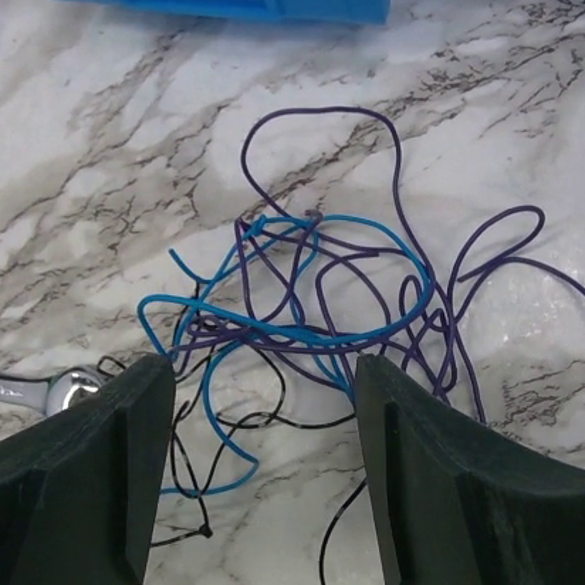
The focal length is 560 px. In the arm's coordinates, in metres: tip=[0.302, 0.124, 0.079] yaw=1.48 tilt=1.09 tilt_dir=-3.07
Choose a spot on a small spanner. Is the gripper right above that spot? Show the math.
Small spanner: pixel (53, 394)
Where the gripper would land: (322, 381)
Gap right in the image ≈ -0.116 m
Gap up in the image ≈ -0.003 m
Image right, in the arm's axes = (cos(yaw), sin(yaw)) = (cos(1.48), sin(1.48)) = (0.091, 0.996)
Image up, in the arm's axes = (-sin(yaw), cos(yaw)) = (-0.996, 0.091)
Move = gap right × image right + gap up × image up = -0.116 × (0.091, 0.996) + (-0.003) × (-0.996, 0.091) = (-0.008, -0.116) m
New position = tip + move = (0.302, 0.124) + (-0.008, -0.116) = (0.294, 0.008) m
Distance to move = √((-0.008)² + (-0.116)²) = 0.116 m
Lined up (within 0.02 m)? 0.116 ≥ 0.02, so no
